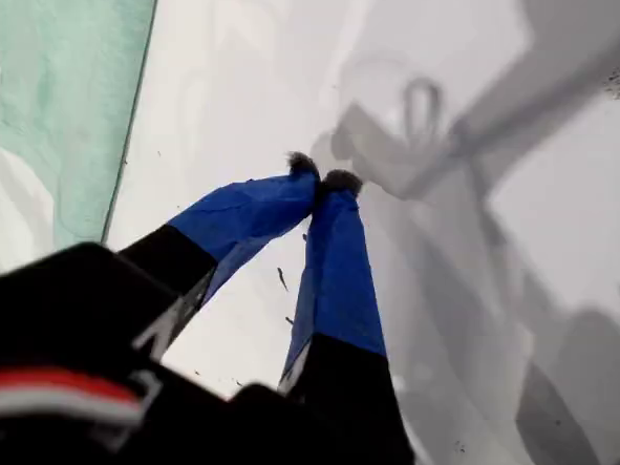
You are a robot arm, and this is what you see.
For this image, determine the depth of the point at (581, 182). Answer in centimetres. 12.5 cm, roughly.
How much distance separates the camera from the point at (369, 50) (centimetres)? 16.1 cm or so.
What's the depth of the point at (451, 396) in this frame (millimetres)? The depth is 161 mm.
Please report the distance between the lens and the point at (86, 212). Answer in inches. Looks like 12.6 in.
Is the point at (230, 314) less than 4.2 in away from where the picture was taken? No.
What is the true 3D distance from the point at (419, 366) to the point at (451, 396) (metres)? That's roughly 0.013 m.
